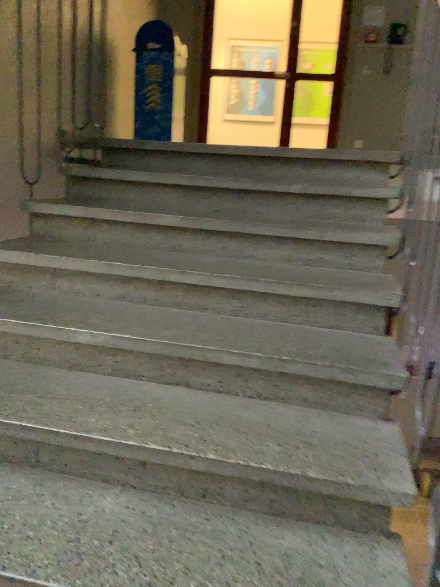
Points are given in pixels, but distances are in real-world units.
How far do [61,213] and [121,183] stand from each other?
0.36 metres

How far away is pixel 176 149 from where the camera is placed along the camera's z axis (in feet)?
8.77

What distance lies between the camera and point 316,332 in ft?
5.03

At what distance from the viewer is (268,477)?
1.16 metres

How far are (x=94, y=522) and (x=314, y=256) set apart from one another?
122 cm

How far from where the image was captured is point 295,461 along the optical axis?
118 cm

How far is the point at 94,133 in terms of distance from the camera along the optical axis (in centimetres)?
376

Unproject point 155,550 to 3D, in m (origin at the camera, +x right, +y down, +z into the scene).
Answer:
(-0.14, 0.58, 1.07)

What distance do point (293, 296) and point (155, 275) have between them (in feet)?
1.65

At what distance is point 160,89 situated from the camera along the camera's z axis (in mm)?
4242

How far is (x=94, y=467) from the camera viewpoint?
129cm

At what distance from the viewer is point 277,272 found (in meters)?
1.78

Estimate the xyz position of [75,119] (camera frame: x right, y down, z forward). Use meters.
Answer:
(-0.99, -1.16, 3.35)

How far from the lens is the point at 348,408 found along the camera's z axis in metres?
1.41

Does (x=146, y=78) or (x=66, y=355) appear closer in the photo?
(x=66, y=355)

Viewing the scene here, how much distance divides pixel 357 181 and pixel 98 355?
1.38 meters

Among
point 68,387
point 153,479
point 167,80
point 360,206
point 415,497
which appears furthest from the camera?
point 167,80

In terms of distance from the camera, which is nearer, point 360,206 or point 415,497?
point 415,497

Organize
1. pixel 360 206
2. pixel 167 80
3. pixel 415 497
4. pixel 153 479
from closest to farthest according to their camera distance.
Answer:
pixel 415 497
pixel 153 479
pixel 360 206
pixel 167 80

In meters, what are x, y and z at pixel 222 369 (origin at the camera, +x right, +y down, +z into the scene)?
(0.01, 0.25, 1.48)

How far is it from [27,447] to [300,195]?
58.9 inches

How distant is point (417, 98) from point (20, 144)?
207 centimetres

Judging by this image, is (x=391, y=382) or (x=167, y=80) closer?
(x=391, y=382)
